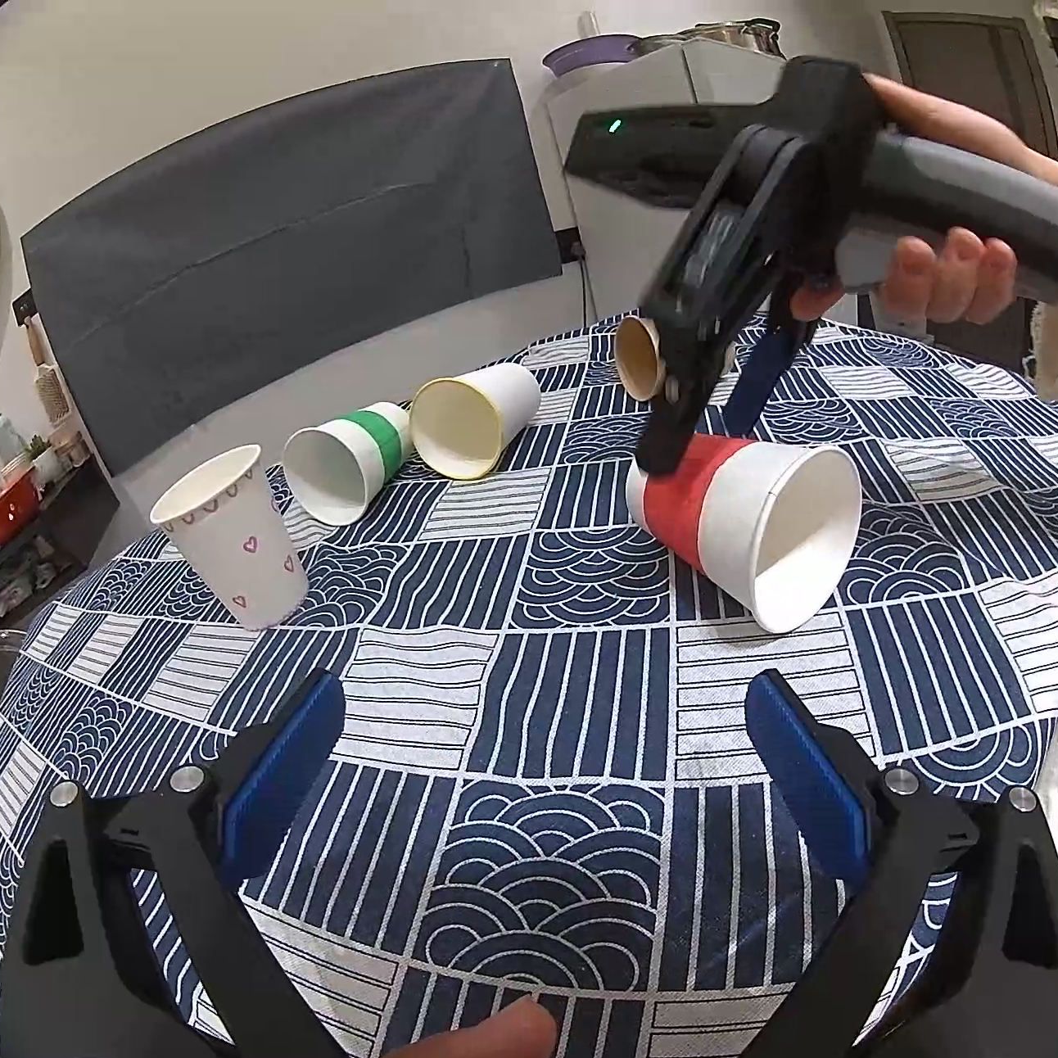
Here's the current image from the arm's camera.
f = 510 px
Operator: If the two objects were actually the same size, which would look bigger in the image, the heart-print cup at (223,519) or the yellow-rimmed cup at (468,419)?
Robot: the heart-print cup
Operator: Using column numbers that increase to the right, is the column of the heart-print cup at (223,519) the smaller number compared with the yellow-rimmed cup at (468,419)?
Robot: yes
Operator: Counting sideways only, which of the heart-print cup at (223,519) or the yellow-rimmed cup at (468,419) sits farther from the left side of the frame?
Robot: the yellow-rimmed cup
